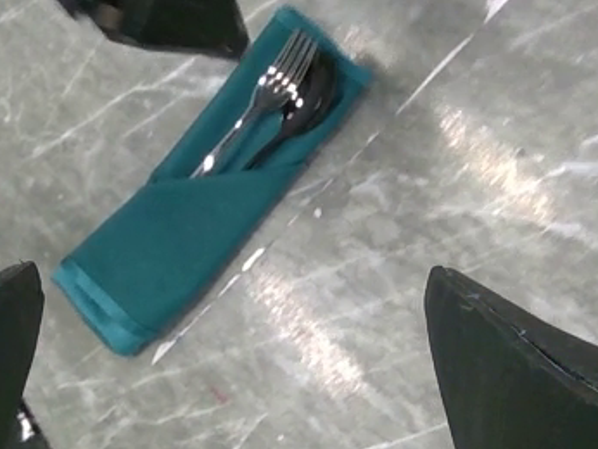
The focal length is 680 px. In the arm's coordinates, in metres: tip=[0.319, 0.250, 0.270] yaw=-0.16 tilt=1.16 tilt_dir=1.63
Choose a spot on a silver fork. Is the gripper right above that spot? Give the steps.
Silver fork: pixel (280, 83)
Going straight down, the gripper lands at: (454, 330)
Error right in the image ~ -0.093 m
Error up in the image ~ 0.152 m
Image right, in the arm's axes = (cos(yaw), sin(yaw)) = (cos(-0.16), sin(-0.16)) = (0.987, -0.159)
Image up, in the arm's axes = (-sin(yaw), cos(yaw)) = (0.159, 0.987)
Move = error right * image right + error up * image up = -0.093 * (0.987, -0.159) + 0.152 * (0.159, 0.987) = (-0.068, 0.165) m
New position = tip + move = (0.319, 0.250) + (-0.068, 0.165) = (0.251, 0.415) m
Length of the move = sqrt((-0.068)**2 + 0.165**2) = 0.178 m
Lined up (within 0.02 m)? 0.178 >= 0.02, so no
